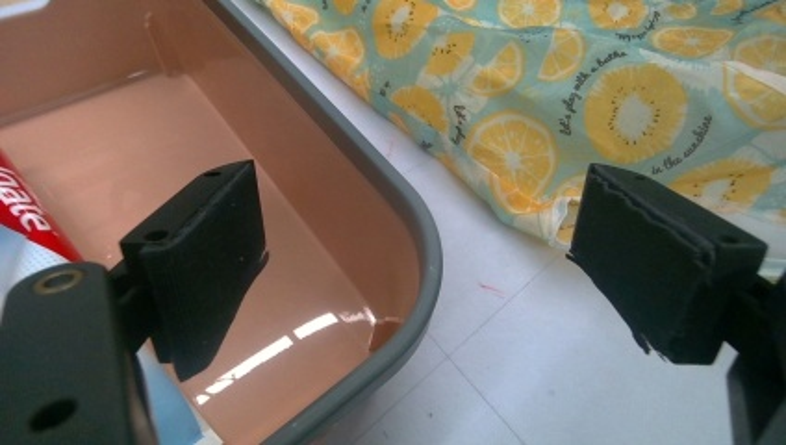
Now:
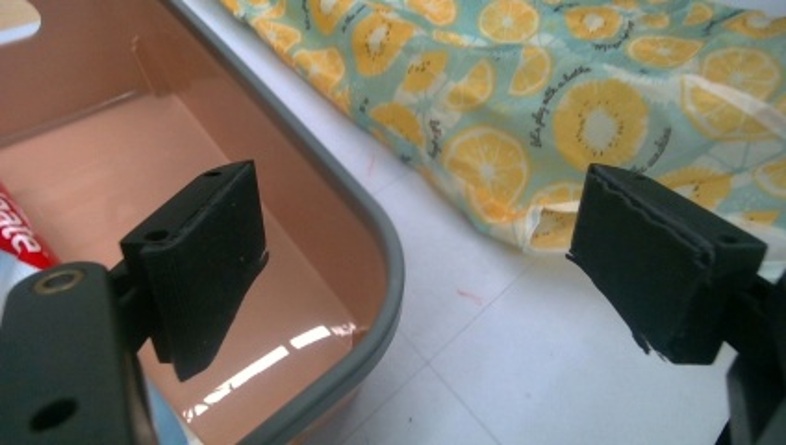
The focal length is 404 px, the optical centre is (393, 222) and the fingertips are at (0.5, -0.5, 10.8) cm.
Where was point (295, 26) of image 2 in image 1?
[312, 6]
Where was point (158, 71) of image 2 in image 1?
[171, 50]
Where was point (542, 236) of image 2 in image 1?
[567, 229]
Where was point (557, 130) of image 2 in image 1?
[588, 117]
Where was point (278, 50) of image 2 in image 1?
[295, 32]
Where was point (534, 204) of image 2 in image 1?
[561, 195]
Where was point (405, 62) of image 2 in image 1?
[429, 43]
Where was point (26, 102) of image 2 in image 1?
[34, 79]
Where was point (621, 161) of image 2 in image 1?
[655, 152]
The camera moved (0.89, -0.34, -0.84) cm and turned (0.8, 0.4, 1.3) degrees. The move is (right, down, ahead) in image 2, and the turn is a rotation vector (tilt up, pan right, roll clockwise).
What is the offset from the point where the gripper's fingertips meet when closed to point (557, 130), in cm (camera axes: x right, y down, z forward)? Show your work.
Match in image 1: (588, 117)
Lens distortion: small
With the camera's turn undone = (588, 117) rotated by (-0.8, -0.4, -1.3) degrees = (581, 119)
Shift in x = 581 - 557 = 24 px
Pixels from centre = 581 - 393 = 188 px
Depth = (focal length * move right - pixels from centre * move ahead) / shift = (404 * 0.89 - 188 * (-0.84)) / 24 = (359.56 - (-157.92)) / 24 = 517.48 / 24 = 21.6 cm
Right of the camera = (x - centre x) * depth / focal length = (557 - 393) * 21.6 / 404 = 8.8 cm
Down from the camera = (y - centre y) * depth / focal length = (130 - 222) * 21.6 / 404 = -4.9 cm
Offset = (right, down, depth) - fingertips = (8.8, -4.9, 21.6) - (0.5, -0.5, 10.8) = (8.3, -4.4, 10.8) cm
Between the fingers? no
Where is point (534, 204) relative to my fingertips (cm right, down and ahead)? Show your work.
Match in image 1: (561, 195)
Lens distortion: small
With the camera's turn undone = (561, 195) rotated by (-0.8, -0.4, -1.3) degrees = (557, 197)
Shift in x = 557 - 534 = 23 px
Pixels from centre = 557 - 393 = 164 px
Depth = (focal length * move right - pixels from centre * move ahead) / shift = (404 * 0.89 - 164 * (-0.84)) / 23 = (359.56 - (-137.76)) / 23 = 497.32 / 23 = 21.6 cm
Right of the camera = (x - centre x) * depth / focal length = (534 - 393) * 21.6 / 404 = 7.5 cm
Down from the camera = (y - centre y) * depth / focal length = (204 - 222) * 21.6 / 404 = -1.0 cm
Offset = (right, down, depth) - fingertips = (7.5, -1.0, 21.6) - (0.5, -0.5, 10.8) = (7.0, -0.5, 10.8) cm
Between the fingers? no
